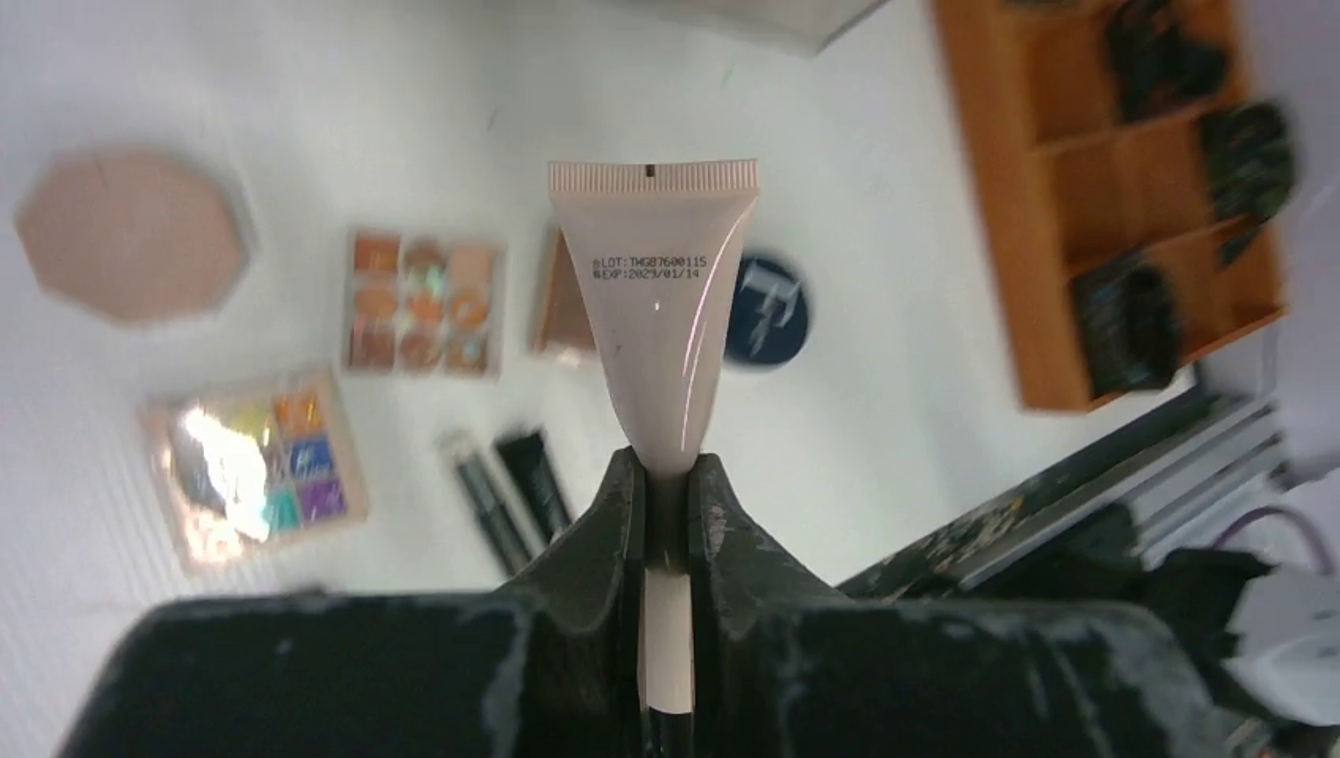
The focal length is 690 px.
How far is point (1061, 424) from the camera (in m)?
0.507
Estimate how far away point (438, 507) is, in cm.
32.4
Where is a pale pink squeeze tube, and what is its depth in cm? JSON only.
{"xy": [653, 300], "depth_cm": 12.4}
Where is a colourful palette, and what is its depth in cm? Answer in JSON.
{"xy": [261, 466], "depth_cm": 29.0}
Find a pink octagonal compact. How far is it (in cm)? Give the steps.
Pixel: (135, 234)
Endpoints: (95, 313), (175, 153)
Span in the image = sqrt((175 - 95)^2 + (313 - 153)^2) = 179 px
Real span: about 6.7 cm
Depth = focal length * real span / span in the image = 690 * 6.7 / 179 = 25.8 cm
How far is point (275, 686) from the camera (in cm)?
3.1
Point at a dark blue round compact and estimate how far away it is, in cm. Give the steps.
Pixel: (767, 311)
Endpoints: (762, 368), (780, 260)
Span in the image = sqrt((780 - 762)^2 + (368 - 260)^2) = 109 px
Real span: about 6.0 cm
Depth = focal length * real span / span in the image = 690 * 6.0 / 109 = 38.0 cm
